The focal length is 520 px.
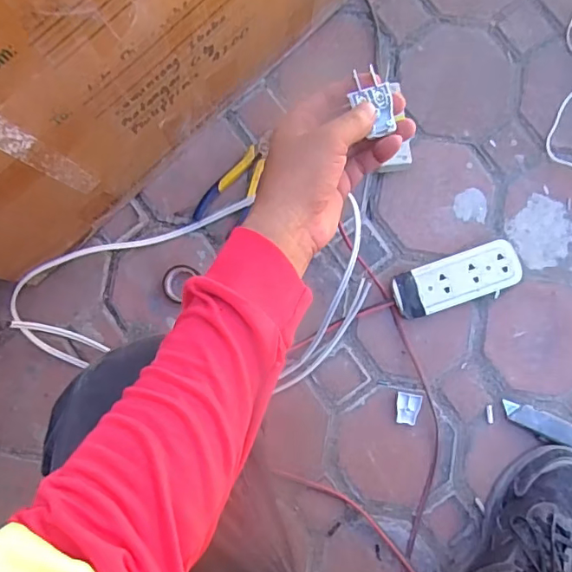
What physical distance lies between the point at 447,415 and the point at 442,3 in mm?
539

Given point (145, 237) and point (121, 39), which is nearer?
point (121, 39)

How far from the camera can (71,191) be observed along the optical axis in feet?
1.88

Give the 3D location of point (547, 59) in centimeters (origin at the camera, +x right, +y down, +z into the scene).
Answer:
(33.9, -29.4, 67.2)

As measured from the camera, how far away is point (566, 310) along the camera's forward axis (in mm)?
660

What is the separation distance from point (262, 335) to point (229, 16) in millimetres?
355

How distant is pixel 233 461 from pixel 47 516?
10.2 centimetres

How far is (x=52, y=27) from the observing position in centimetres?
37.5

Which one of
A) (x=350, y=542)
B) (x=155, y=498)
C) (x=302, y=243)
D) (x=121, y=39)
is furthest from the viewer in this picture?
(x=350, y=542)

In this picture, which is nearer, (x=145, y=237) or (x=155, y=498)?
(x=155, y=498)

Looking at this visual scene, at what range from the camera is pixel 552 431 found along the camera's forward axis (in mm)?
634

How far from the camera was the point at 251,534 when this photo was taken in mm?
358

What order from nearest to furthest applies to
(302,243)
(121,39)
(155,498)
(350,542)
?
1. (155,498)
2. (302,243)
3. (121,39)
4. (350,542)

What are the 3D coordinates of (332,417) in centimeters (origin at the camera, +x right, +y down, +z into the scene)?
(5.9, 16.6, 65.7)

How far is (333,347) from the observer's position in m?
0.65

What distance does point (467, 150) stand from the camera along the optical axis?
682mm

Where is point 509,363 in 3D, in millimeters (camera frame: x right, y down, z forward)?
(283, 98, 656)

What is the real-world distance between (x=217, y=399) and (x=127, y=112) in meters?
0.34

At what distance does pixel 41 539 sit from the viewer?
25.3 centimetres

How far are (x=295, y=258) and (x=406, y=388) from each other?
0.38m

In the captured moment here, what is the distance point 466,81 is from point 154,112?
406 millimetres

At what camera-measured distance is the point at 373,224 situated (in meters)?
0.67
